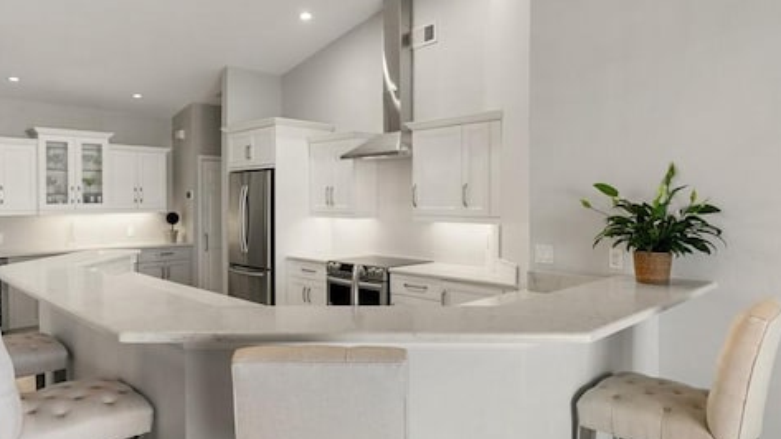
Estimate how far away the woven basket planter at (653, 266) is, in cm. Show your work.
Opposite edges: (633, 266), (672, 266)
Real size: about 18.6 cm
Size in the image = 672 - 633 = 39 px
Focal length: about 520 px
Distance = focal length * real size / size in the image = 520 * 18.6 / 39 = 248.0 cm
